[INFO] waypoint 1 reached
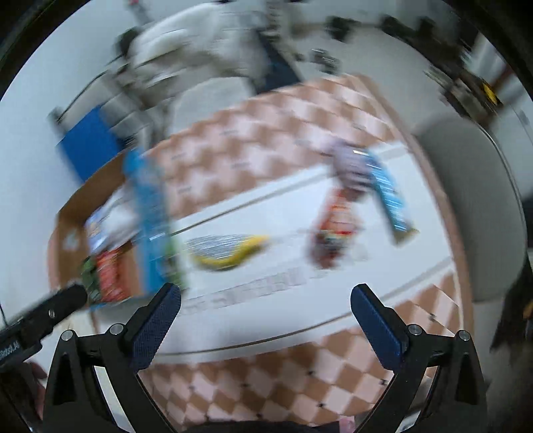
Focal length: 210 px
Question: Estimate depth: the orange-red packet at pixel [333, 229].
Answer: 279 mm.

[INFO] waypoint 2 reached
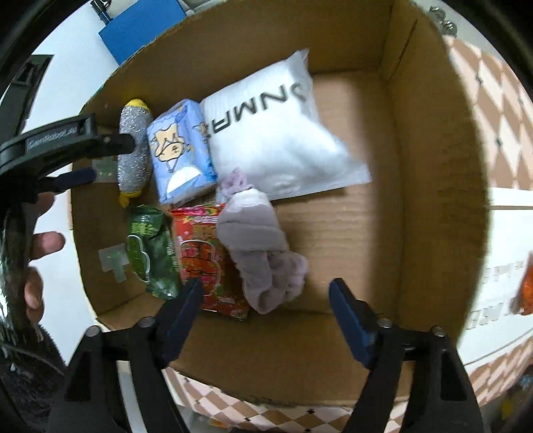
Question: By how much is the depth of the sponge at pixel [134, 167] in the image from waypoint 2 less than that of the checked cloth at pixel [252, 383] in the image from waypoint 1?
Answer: 98 mm.

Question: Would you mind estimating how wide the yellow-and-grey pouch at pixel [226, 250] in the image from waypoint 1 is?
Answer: 58 mm.

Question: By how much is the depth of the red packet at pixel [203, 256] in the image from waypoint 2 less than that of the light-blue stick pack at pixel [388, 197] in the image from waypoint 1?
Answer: 114 mm.

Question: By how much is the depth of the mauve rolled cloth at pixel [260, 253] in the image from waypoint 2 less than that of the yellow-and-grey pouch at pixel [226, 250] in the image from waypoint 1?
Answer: 204 mm.

